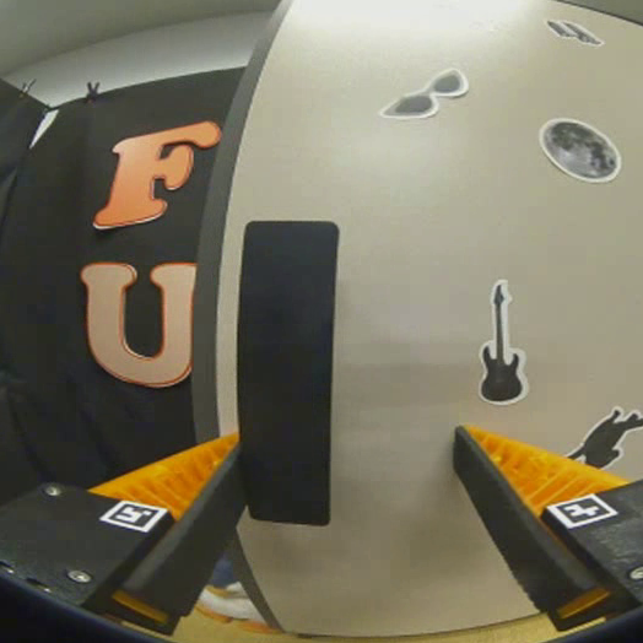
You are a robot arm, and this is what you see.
How broad is the dark vertical handle, in cm? A rough figure will do.
3 centimeters

Which is more close to camera, the cabinet door or the dark vertical handle?
the dark vertical handle

